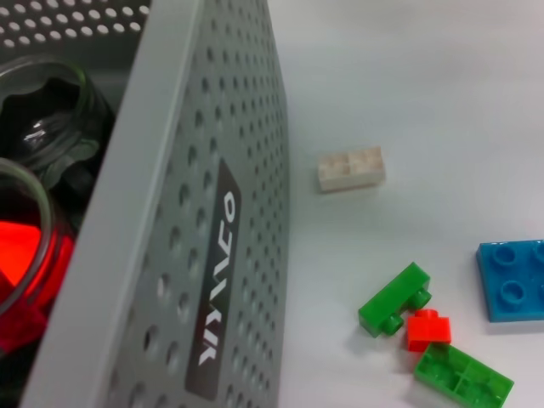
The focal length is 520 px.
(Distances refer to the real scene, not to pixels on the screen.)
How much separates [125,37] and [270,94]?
0.414ft

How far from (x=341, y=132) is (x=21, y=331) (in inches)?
6.91

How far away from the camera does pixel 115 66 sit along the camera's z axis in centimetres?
31.2

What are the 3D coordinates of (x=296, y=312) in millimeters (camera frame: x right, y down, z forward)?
(13, 46, 227)

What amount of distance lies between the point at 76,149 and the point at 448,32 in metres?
0.208

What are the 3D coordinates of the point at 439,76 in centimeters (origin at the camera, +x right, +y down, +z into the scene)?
(9.2, -6.9, 27.6)

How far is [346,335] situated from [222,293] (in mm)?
102

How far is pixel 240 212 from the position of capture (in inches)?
5.89

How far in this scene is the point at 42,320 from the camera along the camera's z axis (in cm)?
16.9

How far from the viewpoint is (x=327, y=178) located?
0.246 metres

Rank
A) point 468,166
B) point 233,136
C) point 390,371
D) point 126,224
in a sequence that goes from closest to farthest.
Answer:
point 126,224
point 233,136
point 390,371
point 468,166

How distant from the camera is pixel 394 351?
0.210 meters

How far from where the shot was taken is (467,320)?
0.211 meters

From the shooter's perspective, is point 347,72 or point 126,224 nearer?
point 126,224

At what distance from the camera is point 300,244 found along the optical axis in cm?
24.2

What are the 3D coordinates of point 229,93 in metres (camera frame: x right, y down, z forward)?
(-0.010, -0.032, 0.145)

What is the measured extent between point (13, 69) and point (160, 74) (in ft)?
0.724

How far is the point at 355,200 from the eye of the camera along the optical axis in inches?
9.78

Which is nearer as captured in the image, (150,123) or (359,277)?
(150,123)

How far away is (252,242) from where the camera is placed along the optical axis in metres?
0.162

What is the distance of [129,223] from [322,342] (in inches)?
6.24

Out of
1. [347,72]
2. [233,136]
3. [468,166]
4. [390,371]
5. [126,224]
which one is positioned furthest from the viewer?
[347,72]

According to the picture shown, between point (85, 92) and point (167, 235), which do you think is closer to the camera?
point (167, 235)
